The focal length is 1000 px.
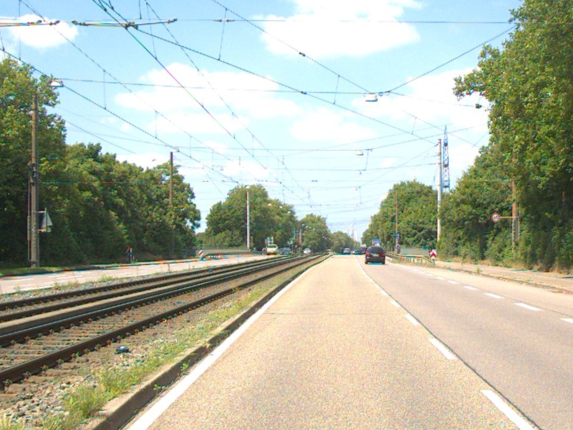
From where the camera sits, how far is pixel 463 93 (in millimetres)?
58656

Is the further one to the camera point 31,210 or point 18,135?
point 31,210

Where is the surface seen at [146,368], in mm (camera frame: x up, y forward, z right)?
(-1617, 11101, -1534)

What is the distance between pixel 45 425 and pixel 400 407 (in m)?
3.53

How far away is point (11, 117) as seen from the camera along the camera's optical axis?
2813 inches

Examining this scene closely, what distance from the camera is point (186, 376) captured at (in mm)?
11714

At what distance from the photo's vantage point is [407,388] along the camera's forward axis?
10679 millimetres

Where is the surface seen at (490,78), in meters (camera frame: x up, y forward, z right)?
(7.15, 54.78, 11.24)

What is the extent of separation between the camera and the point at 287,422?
28.3 feet

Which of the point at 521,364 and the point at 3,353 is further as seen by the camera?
the point at 3,353

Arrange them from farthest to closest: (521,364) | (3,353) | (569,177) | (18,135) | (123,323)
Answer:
1. (18,135)
2. (569,177)
3. (123,323)
4. (3,353)
5. (521,364)

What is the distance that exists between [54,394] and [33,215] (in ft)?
236

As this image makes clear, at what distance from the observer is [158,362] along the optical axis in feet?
38.4

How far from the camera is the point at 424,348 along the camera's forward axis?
14870 millimetres

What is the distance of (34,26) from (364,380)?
12.5 meters

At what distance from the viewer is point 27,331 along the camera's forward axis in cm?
1872

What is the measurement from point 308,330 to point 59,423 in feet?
35.8

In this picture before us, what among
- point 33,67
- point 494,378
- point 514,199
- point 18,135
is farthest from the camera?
point 33,67

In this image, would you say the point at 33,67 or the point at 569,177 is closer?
the point at 569,177

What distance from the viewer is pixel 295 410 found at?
9367 mm

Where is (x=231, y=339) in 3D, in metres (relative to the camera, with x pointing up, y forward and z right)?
(-1.94, 16.30, -0.88)

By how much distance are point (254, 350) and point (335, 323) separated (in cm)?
512

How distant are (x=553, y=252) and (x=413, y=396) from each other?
4720 cm
